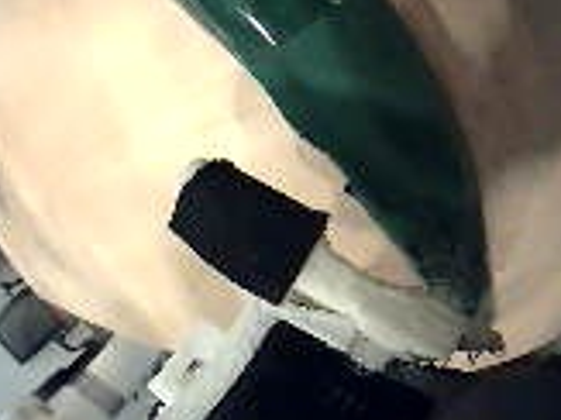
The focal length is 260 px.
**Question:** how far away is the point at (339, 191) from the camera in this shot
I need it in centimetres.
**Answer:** 11 cm

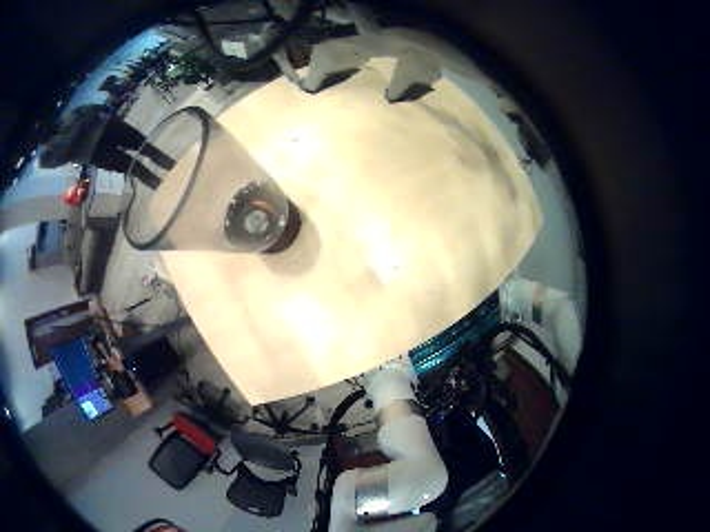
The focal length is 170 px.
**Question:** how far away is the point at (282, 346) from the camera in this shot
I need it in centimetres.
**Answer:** 37 cm

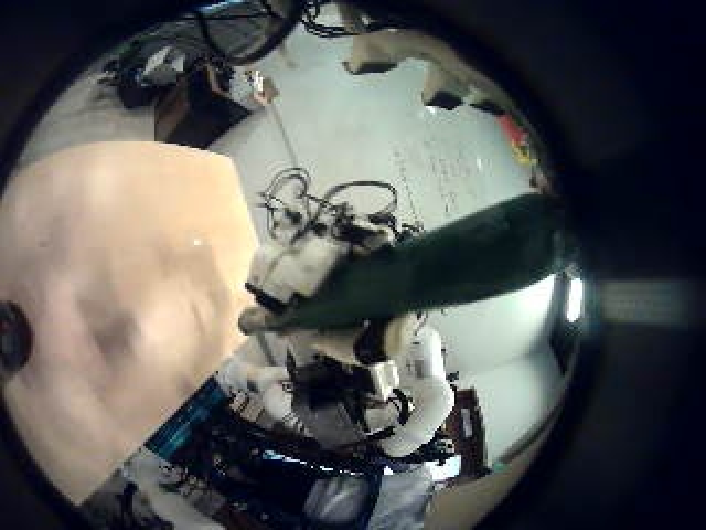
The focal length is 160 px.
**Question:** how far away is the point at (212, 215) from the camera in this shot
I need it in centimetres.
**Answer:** 52 cm

